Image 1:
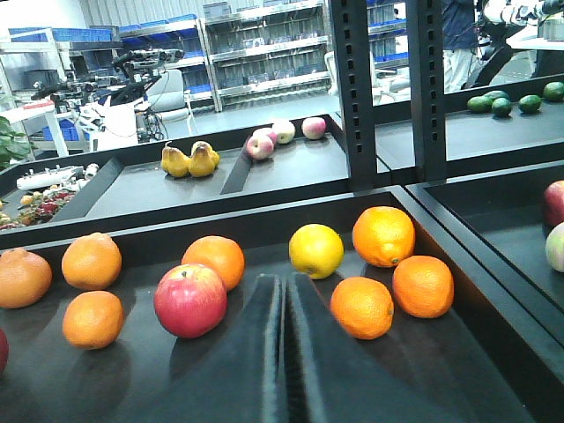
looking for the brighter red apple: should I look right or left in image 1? left
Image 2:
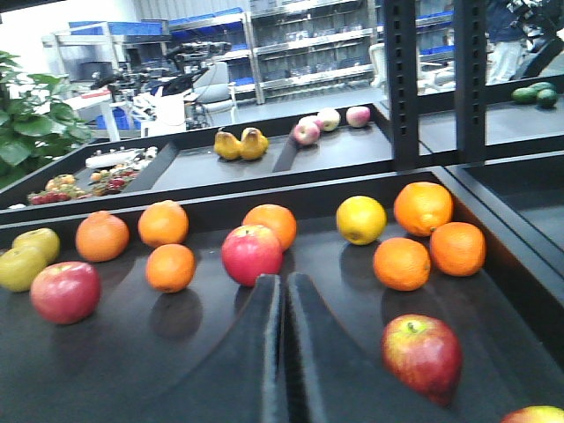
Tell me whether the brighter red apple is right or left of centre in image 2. right
